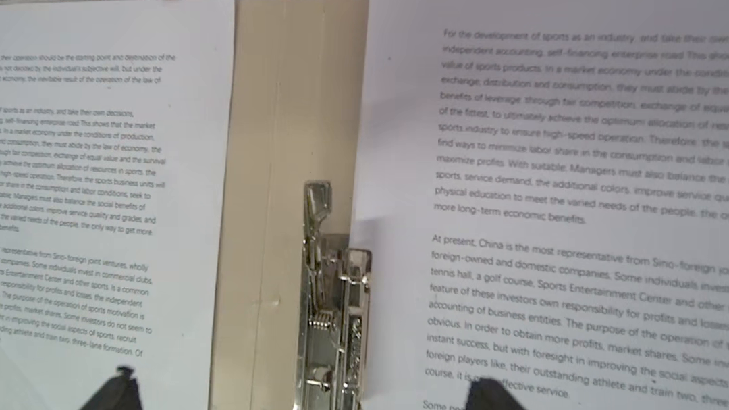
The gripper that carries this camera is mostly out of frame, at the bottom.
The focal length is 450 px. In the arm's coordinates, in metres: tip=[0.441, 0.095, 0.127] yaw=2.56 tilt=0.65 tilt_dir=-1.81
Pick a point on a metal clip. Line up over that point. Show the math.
Metal clip: at (331, 313)
Going straight down, the gripper lands at: (355, 315)
Error right in the image ~ -0.012 m
Error up in the image ~ -0.003 m
Image right, in the arm's axes = (cos(yaw), sin(yaw)) = (cos(2.56), sin(2.56)) = (-0.836, 0.549)
Image up, in the arm's axes = (-sin(yaw), cos(yaw)) = (-0.549, -0.836)
Move = error right * image right + error up * image up = -0.012 * (-0.836, 0.549) + (-0.003) * (-0.549, -0.836) = (0.012, -0.004) m
New position = tip + move = (0.441, 0.095) + (0.012, -0.004) = (0.453, 0.091) m
Length of the move = sqrt(0.012**2 + (-0.004)**2) = 0.013 m
Lined up to begin with (within 0.02 m)? 0.013 < 0.02, so yes
